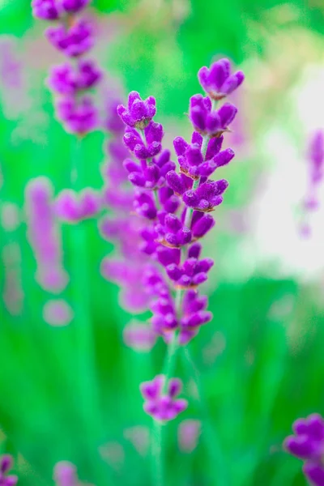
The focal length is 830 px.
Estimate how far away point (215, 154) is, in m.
0.18
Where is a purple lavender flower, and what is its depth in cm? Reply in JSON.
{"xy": [44, 235], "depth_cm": 31.6}
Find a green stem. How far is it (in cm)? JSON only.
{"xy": [83, 304], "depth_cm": 26.6}
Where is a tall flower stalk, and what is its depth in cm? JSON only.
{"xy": [176, 224], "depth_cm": 17.8}
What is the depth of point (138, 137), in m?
0.18
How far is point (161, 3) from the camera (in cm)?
40.3
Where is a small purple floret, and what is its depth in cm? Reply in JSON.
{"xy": [162, 398], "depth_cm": 21.3}
